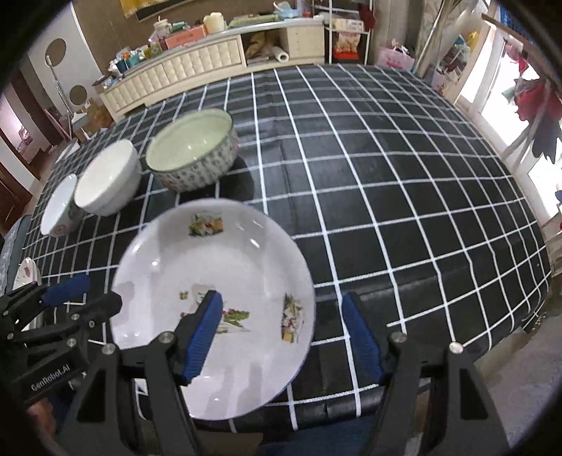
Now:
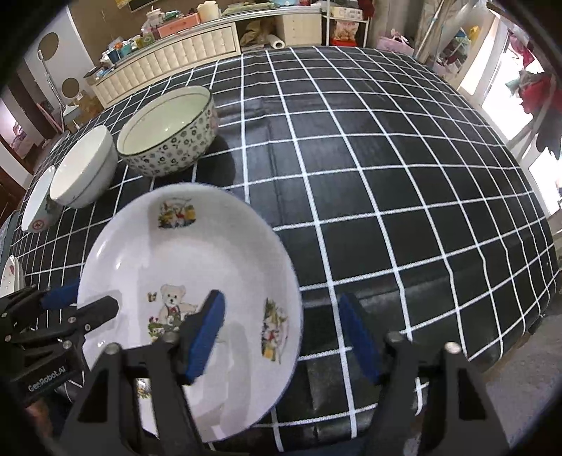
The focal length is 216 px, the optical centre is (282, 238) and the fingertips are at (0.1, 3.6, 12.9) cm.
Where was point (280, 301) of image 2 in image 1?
[296, 295]
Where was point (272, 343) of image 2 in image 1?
[290, 328]
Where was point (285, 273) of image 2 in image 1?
[301, 273]
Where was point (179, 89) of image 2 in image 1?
[201, 111]
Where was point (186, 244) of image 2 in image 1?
[215, 250]
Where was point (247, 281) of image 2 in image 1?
[269, 280]
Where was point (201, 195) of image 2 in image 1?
[229, 209]
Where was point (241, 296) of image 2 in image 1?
[263, 292]
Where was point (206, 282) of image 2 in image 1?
[233, 282]
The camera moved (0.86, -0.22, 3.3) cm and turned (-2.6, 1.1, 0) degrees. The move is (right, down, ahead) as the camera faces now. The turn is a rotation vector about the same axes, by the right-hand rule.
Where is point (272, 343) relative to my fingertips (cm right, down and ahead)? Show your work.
In image 1: (290, 328)
Lens distortion: too large to triangulate
Depth ≈ 11.0 cm
Right of the camera ≈ -0.5 cm
Down from the camera ≈ 5.9 cm
From the fingertips = (right, down, depth) - fingertips = (-0.5, 5.9, 11.0) - (0.1, 3.6, 12.9) = (-0.6, 2.3, -1.9) cm
Between the fingers? maybe
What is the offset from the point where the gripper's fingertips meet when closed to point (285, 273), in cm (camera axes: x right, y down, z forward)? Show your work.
In image 1: (301, 273)
Lens distortion: small
With the camera's turn undone = (301, 273) rotated by (2.6, -1.1, 0) degrees = (297, 263)
Disparity in x = 297 - 285 = 12 px
Pixels from centre = 297 - 282 = 15 px
Depth = (focal length * move right - pixels from centre * move ahead) / disparity = (216 * 0.86 - 15 * 3.3) / 12 = (185.76 - 49.5) / 12 = 136.26 / 12 = 11.4 cm
Right of the camera = (x - centre x) * depth / focal length = (285 - 282) * 11.4 / 216 = 0.2 cm
Down from the camera = (y - centre y) * depth / focal length = (273 - 238) * 11.4 / 216 = 1.8 cm
From the fingertips = (right, down, depth) - fingertips = (0.2, 1.8, 11.4) - (0.1, 3.6, 12.9) = (0.1, -1.8, -1.5) cm
Between the fingers? no
